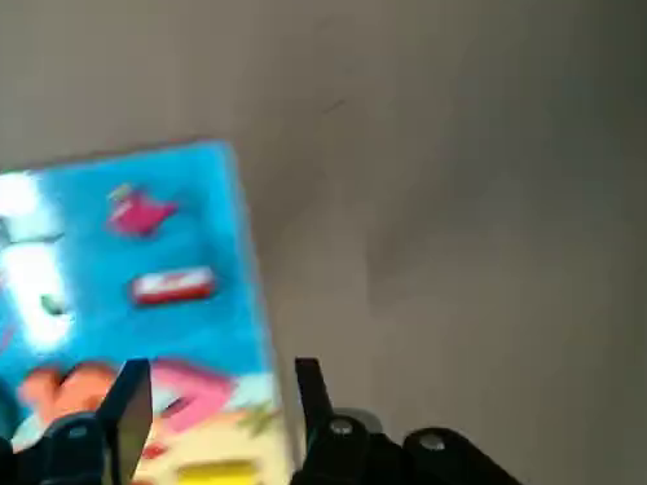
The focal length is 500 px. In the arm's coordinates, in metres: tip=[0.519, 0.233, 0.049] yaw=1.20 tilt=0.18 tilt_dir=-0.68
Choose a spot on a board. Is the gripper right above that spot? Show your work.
Board: at (71, 241)
Going straight down, the gripper lands at: (236, 314)
Offset right in the image ≈ -0.061 m
Offset up in the image ≈ 0.030 m
Image right, in the arm's axes = (cos(yaw), sin(yaw)) = (cos(1.20), sin(1.20)) = (0.362, 0.932)
Image up, in the arm's axes = (-sin(yaw), cos(yaw)) = (-0.932, 0.362)
Move = offset right × image right + offset up × image up = -0.061 × (0.362, 0.932) + 0.030 × (-0.932, 0.362) = (-0.050, -0.046) m
Target = tip + move = (0.519, 0.233) + (-0.050, -0.046) = (0.469, 0.187) m
Distance to move = √((-0.050)² + (-0.046)²) = 0.068 m
Lined up (within 0.02 m)? 0.068 ≥ 0.02, so no
